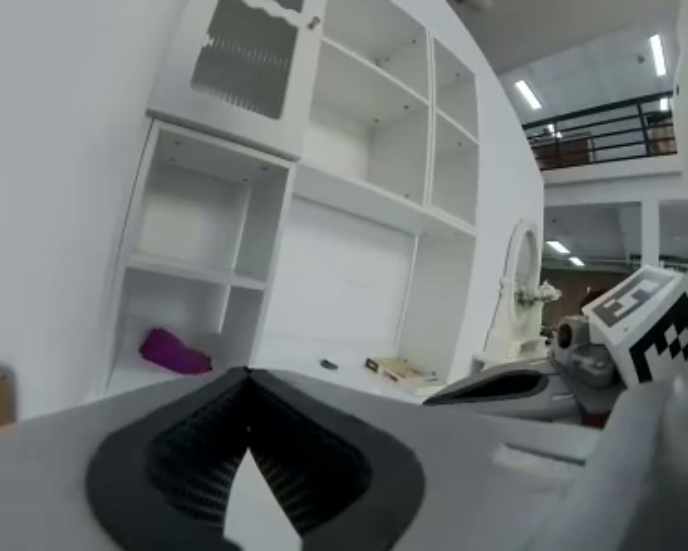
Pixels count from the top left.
**Question:** Guess how far the spot at pixel x=165, y=63 is from the lens. Give it in cm. Roughly is fine.
**Answer:** I'd say 31 centimetres.

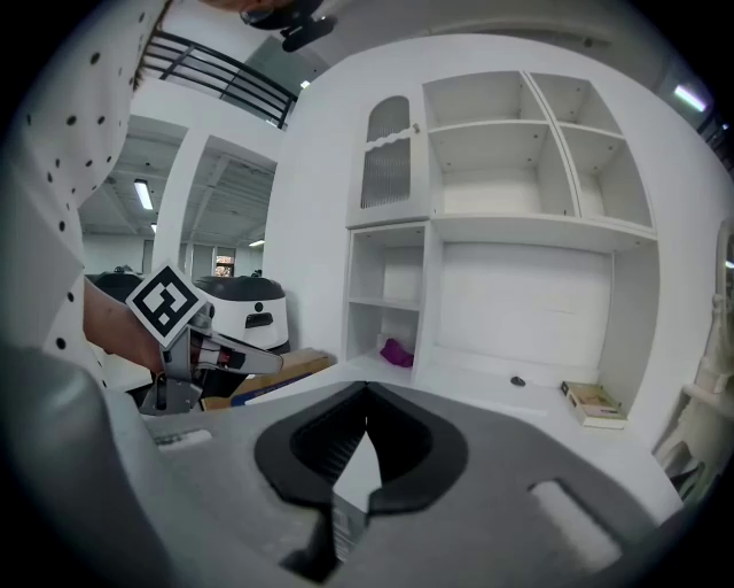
**Question:** Guess how far the spot at pixel x=227, y=188 is from the lens. Give it in cm. Roughly is fine.
**Answer:** I'd say 216 centimetres.

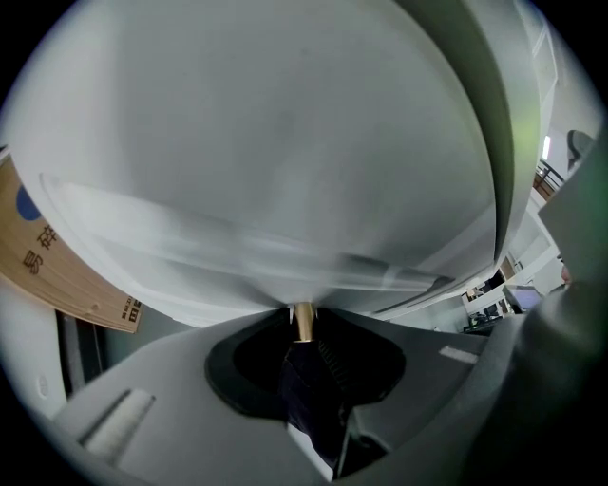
**Question:** Guess how far the spot at pixel x=324, y=347 is from the lens. Give it in cm. Roughly is fine.
**Answer:** I'd say 8 centimetres.

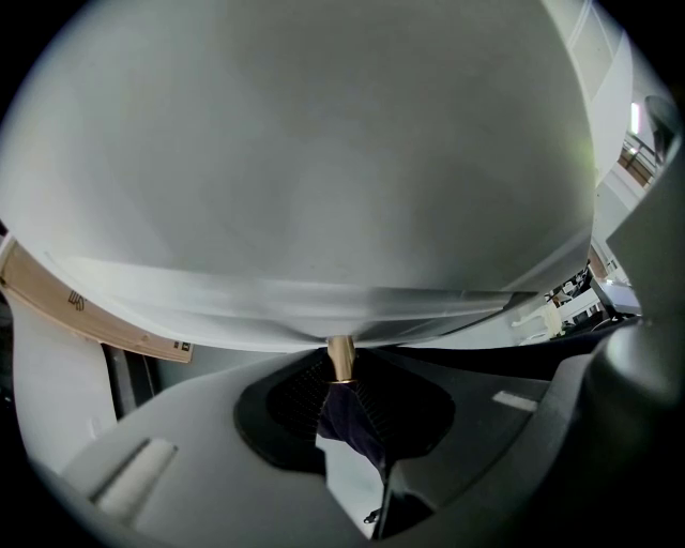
**Question:** Guess how far the spot at pixel x=336, y=374 is from the lens. Give it in cm. Roughly is fine.
**Answer:** I'd say 9 centimetres.

